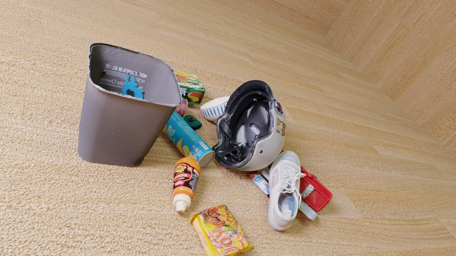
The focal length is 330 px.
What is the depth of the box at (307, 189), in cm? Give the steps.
Opposite edges: (263, 169), (316, 217)
Physical size parallel to the image plane ≈ 20.9 cm
Size in pixels = √((316 - 263)² + (217 - 169)²) = 72 px
Distance from the camera = focal length · physical size / size in pixels = 330 · 20.9 / 72 = 95.8 cm
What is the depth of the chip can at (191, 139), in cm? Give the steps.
Opposite edges: (168, 120), (208, 163)
Physical size parallel to the image plane ≈ 16.5 cm
Size in pixels = √((208 - 168)² + (163 - 120)²) = 59 px
Distance from the camera = focal length · physical size / size in pixels = 330 · 16.5 / 59 = 92.3 cm
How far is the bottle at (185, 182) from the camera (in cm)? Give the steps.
Opposite edges: (192, 158), (178, 213)
Physical size parallel to the image plane ≈ 13.6 cm
Size in pixels = √((192 - 178)² + (213 - 158)²) = 57 px
Distance from the camera = focal length · physical size / size in pixels = 330 · 13.6 / 57 = 78.7 cm
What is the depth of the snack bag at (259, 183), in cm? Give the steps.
Opposite edges: (247, 172), (268, 194)
Physical size parallel to the image plane ≈ 8.9 cm
Size in pixels = √((268 - 247)² + (194 - 172)²) = 30 px
Distance from the camera = focal length · physical size / size in pixels = 330 · 8.9 / 30 = 97.9 cm
